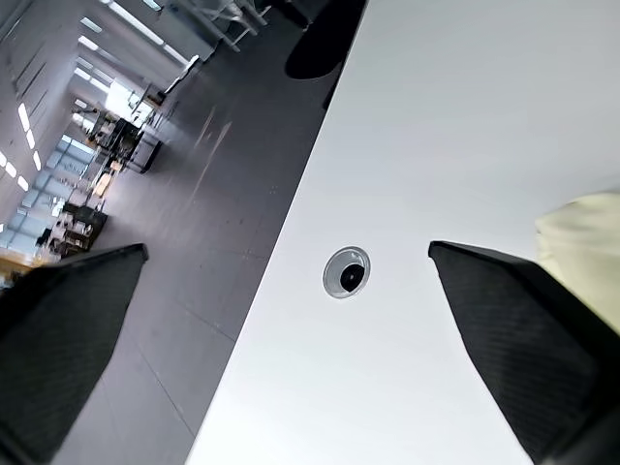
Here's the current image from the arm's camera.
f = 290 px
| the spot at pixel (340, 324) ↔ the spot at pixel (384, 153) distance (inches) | 9.0 |
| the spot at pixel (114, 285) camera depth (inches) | 3.1 |
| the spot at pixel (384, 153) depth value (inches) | 15.3 |
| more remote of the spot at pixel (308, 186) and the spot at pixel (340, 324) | spot at pixel (308, 186) |
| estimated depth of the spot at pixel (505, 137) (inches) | 11.0 |
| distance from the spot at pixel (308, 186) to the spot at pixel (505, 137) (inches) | 10.6 |
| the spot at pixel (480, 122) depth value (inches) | 12.0 |
